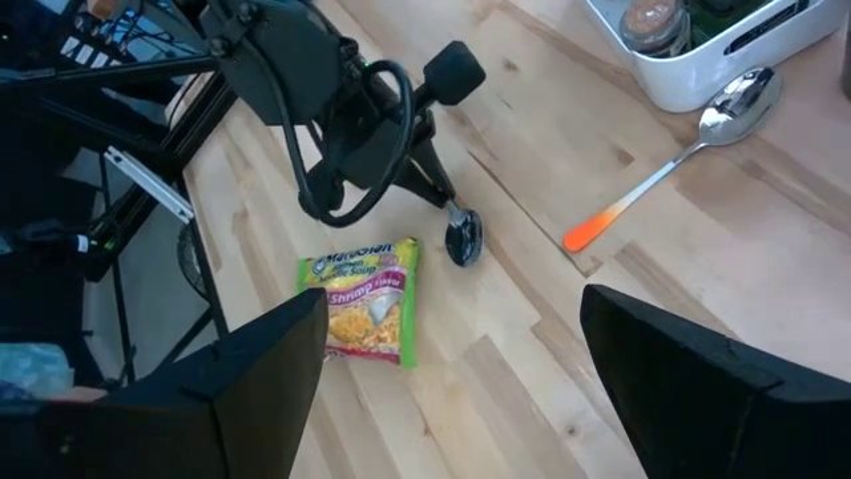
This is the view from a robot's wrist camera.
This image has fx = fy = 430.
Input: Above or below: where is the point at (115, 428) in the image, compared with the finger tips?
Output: Below
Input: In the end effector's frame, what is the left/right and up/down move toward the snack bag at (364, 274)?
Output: Left 0.063 metres / down 0.111 metres
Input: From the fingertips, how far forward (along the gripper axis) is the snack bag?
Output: 0.253 metres
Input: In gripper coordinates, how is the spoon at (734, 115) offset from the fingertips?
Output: Right 0.190 metres / up 0.032 metres / forward 0.192 metres
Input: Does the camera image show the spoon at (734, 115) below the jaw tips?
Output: No
